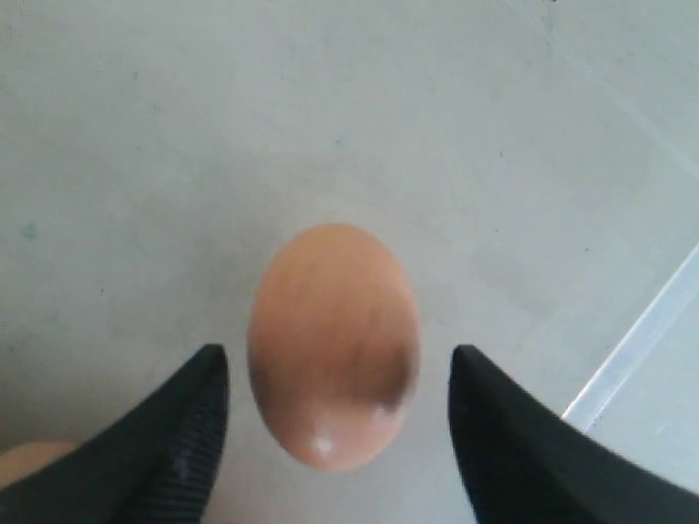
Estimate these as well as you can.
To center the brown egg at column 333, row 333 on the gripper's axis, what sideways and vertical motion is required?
left: 0.3 cm and up: 0.9 cm
